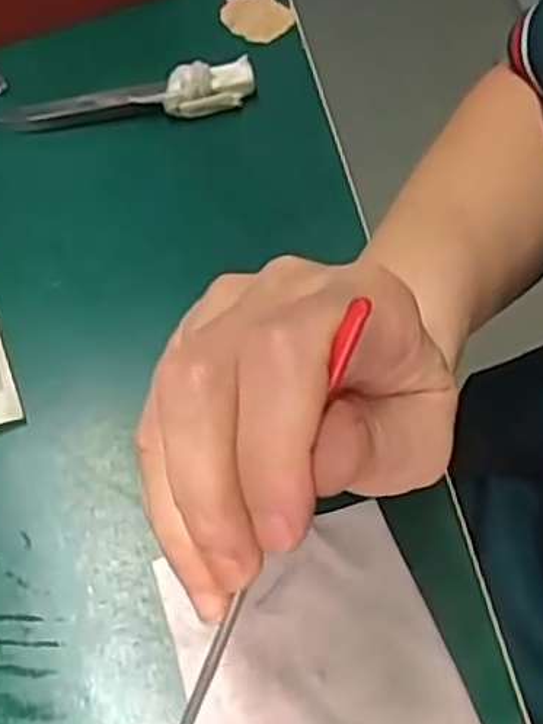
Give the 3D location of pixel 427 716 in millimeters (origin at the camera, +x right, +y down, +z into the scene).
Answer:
(48, 110, 249)

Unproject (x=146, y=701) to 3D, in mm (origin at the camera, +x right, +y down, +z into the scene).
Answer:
(-40, 107, 252)

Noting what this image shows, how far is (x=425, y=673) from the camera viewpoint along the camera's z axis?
0.255 m

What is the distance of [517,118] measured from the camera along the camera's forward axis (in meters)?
0.336

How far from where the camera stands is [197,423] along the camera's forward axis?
15.7 cm

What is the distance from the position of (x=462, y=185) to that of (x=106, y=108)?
0.147 metres

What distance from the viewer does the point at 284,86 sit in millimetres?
389

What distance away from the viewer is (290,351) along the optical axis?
0.151 meters

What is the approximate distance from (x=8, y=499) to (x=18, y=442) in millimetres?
21

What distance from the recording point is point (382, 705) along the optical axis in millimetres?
251

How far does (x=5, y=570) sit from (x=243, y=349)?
0.523 feet

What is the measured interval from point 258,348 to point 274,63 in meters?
0.262

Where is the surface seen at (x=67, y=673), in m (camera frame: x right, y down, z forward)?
(-0.065, 0.100, 0.255)

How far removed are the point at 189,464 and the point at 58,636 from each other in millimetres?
133

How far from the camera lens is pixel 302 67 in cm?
38.5

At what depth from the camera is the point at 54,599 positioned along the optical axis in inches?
10.45

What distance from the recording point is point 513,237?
0.306 metres
